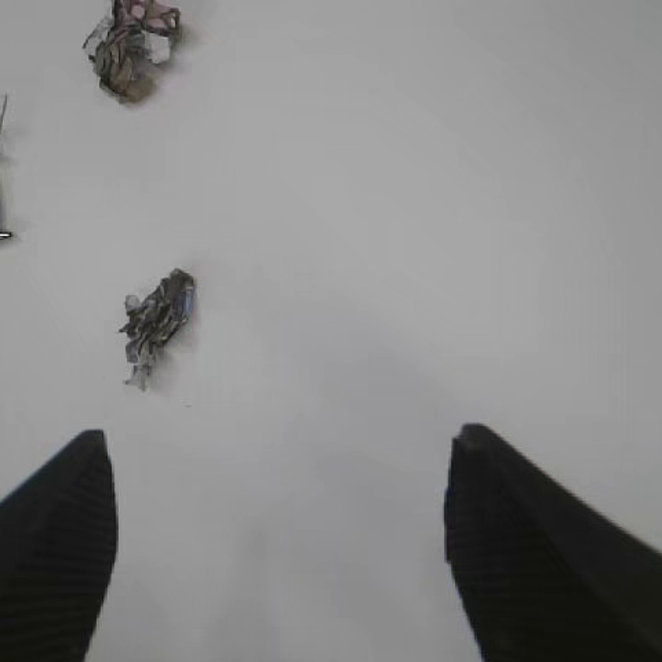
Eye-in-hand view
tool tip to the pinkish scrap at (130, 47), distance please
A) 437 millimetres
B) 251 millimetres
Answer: B) 251 millimetres
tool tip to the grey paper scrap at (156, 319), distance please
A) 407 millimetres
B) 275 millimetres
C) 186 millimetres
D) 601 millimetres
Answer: C) 186 millimetres
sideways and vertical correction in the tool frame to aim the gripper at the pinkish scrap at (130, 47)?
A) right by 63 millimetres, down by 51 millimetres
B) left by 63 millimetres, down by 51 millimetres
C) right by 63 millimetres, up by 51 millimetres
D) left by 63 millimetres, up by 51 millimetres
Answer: D) left by 63 millimetres, up by 51 millimetres
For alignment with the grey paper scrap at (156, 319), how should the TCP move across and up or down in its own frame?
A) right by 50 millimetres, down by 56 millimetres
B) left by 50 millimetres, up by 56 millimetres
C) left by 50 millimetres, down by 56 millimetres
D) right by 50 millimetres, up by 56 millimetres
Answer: C) left by 50 millimetres, down by 56 millimetres
